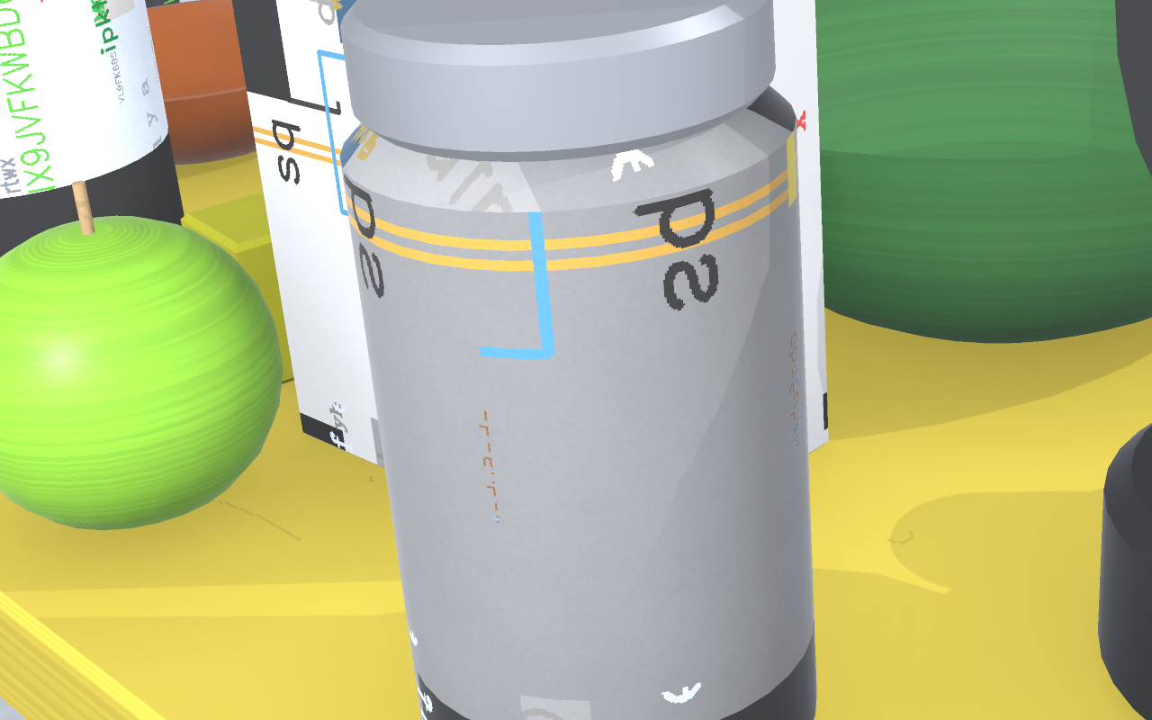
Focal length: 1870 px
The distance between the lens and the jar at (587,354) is 23.9 centimetres.
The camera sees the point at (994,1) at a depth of 50.6 centimetres.
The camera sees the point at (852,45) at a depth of 50.6 centimetres.
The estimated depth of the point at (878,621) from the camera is 32.4 centimetres.
